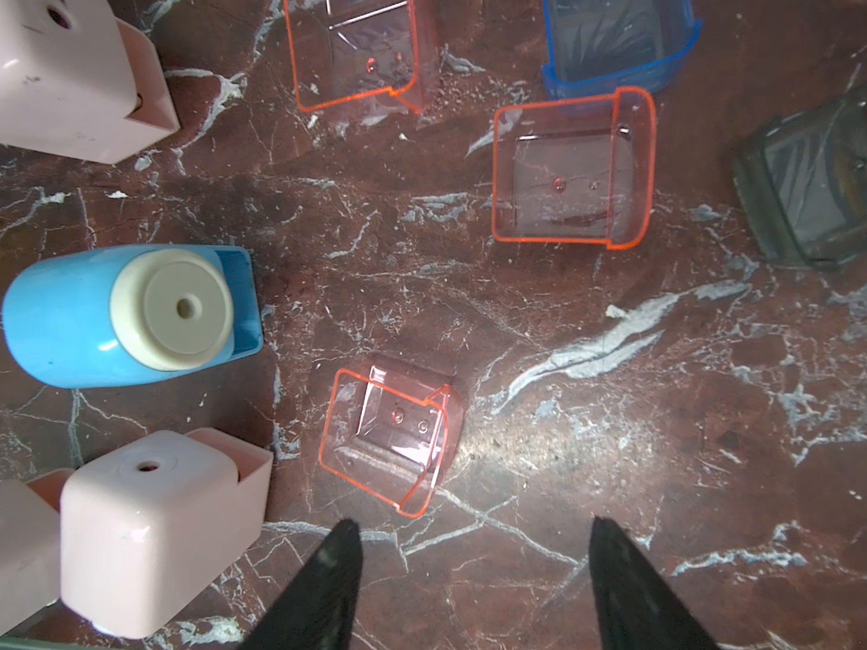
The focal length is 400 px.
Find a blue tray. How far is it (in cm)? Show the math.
Pixel: (615, 25)
Edge pixels: (546, 31), (700, 24)
Apparent span = √((700 − 546)² + (31 − 24)²) = 154 px
Physical span ≈ 6.4 cm
Distance from the camera = focal length × physical span / apparent span = 400 × 6.4 / 154 = 16.6 cm
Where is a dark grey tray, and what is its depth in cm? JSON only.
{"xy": [854, 167], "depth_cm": 16.0}
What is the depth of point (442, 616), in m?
0.23
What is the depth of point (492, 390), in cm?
20.6
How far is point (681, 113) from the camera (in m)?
0.17
